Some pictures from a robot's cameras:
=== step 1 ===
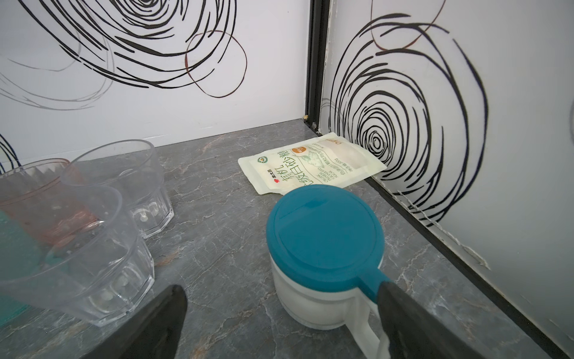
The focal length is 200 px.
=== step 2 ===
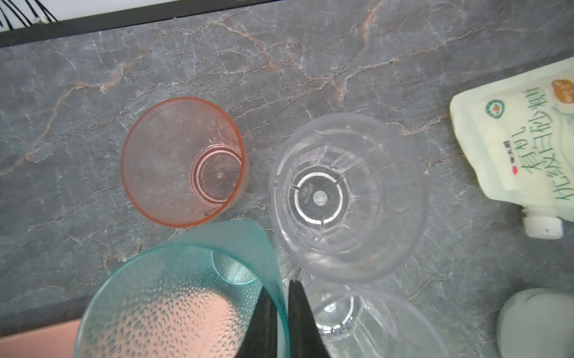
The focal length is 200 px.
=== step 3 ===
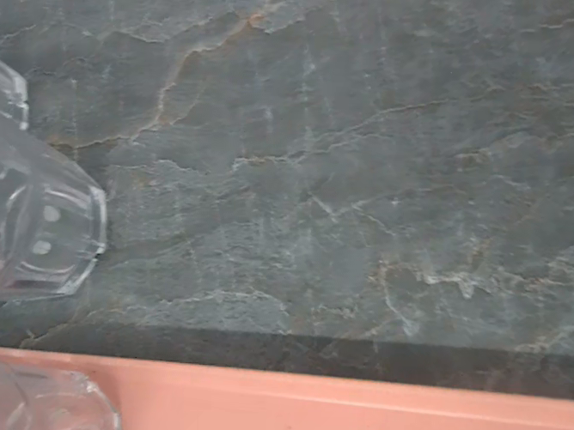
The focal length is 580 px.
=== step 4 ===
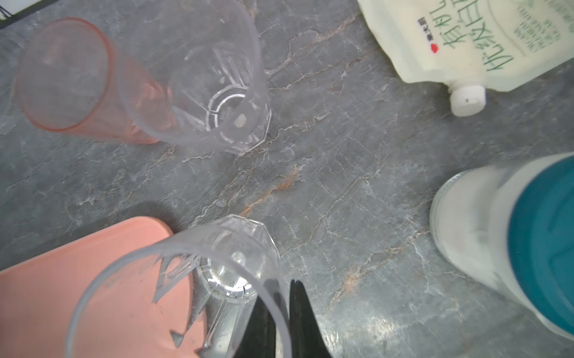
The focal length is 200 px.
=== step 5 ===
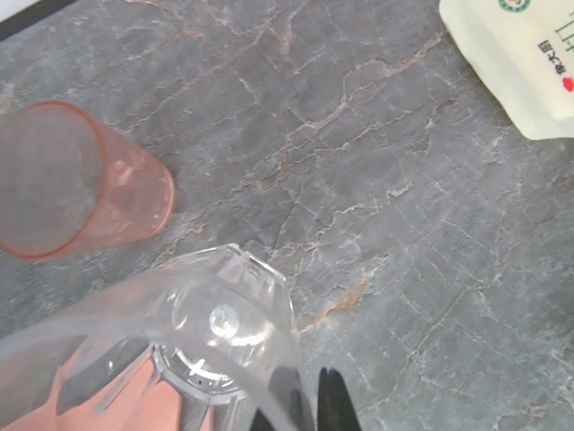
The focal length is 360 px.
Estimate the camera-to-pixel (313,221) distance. 8.9 in
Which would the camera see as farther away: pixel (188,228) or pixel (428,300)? pixel (188,228)
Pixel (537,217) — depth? 7.7 in
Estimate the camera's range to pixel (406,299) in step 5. 8.2 in
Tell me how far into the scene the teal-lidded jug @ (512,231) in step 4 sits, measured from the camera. 3.9 in
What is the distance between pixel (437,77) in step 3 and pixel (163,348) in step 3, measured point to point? 6.3 in
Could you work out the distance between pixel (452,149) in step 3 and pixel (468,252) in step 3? 1.5 in
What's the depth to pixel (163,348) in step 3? 10.1 in
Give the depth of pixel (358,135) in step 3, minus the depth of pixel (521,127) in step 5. 2.1 in
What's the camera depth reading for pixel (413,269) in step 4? 6.8 in
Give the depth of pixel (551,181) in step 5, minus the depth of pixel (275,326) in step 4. 4.7 in
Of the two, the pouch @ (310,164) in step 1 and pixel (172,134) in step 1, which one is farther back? pixel (172,134) in step 1
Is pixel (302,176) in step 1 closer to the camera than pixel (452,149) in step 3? no
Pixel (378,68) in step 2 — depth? 8.1 in
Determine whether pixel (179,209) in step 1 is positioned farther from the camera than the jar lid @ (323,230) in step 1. yes
